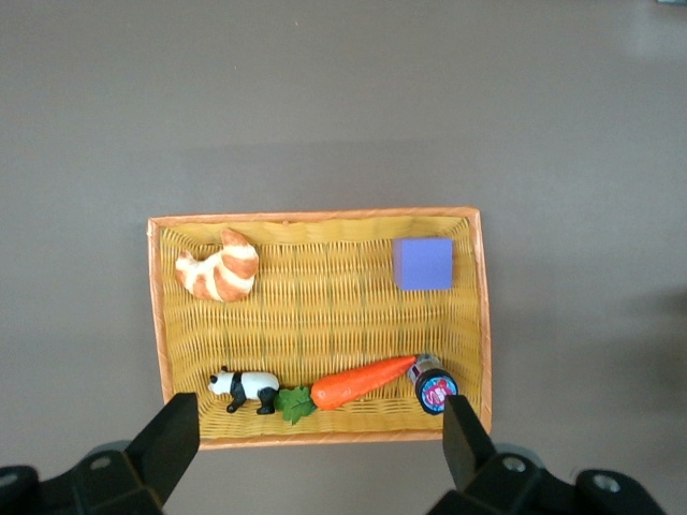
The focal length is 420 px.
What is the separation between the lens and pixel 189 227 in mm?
502

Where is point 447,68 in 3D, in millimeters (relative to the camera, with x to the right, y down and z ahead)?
(133, -258, 549)

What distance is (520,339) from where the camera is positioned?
572 millimetres

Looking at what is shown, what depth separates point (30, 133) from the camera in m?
0.54

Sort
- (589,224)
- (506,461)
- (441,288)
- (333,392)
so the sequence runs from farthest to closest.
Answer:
(589,224) → (333,392) → (441,288) → (506,461)

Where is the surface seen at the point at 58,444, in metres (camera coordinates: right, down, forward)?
(-0.391, 0.248, 0.559)

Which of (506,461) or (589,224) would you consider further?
(589,224)

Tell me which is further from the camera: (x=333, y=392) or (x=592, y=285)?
(x=592, y=285)

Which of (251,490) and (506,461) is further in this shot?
(251,490)

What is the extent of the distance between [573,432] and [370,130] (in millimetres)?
507

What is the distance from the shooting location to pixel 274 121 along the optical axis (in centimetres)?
54.6

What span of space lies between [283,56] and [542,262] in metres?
0.44

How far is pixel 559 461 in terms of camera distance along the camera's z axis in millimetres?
583

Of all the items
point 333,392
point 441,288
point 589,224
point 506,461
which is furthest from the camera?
point 589,224

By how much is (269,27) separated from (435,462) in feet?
2.06

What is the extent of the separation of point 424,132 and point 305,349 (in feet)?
1.08

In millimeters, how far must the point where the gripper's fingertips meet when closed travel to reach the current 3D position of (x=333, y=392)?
381

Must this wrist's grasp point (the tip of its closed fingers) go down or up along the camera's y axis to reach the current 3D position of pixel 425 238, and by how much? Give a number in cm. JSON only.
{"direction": "up", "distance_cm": 9.0}

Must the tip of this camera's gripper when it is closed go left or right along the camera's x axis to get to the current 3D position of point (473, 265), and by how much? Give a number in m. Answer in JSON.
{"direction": "right", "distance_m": 0.164}

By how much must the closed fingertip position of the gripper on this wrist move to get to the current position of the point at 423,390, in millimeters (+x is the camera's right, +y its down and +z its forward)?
(99, 86, 316)

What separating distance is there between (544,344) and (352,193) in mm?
337

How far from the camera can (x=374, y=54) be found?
21.46 inches

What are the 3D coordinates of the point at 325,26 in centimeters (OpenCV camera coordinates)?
(-2.8, -30.9, 54.1)

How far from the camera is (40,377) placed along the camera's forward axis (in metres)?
0.55

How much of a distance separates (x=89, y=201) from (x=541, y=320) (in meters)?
0.63

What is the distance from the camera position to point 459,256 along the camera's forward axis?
1.720ft

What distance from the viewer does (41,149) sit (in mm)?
538
